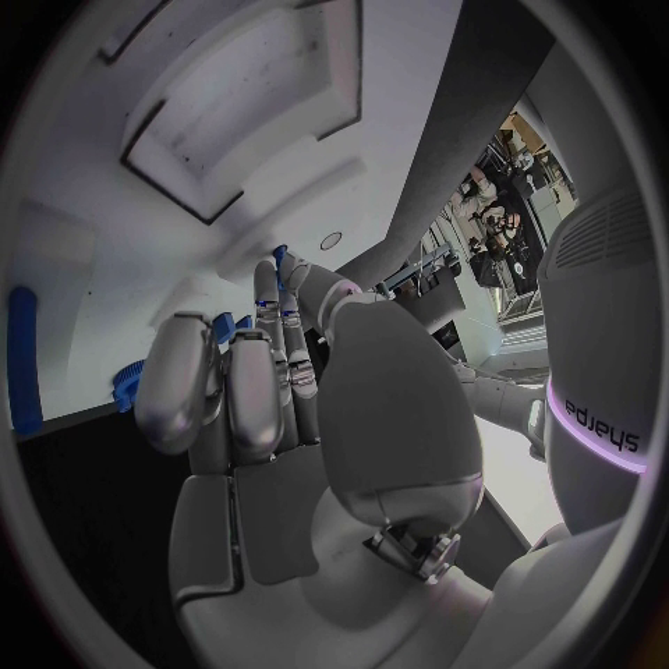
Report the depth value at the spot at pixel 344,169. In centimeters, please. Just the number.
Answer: 9.6
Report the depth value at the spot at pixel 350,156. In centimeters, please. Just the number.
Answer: 9.0
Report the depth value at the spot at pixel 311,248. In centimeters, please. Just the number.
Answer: 15.5
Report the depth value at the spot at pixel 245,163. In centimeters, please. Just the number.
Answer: 4.9
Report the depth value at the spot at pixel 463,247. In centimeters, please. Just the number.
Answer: 243.4
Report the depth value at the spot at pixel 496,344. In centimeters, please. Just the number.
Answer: 248.2
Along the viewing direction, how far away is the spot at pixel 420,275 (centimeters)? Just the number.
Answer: 134.7
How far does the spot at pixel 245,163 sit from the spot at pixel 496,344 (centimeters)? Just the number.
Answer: 383.0
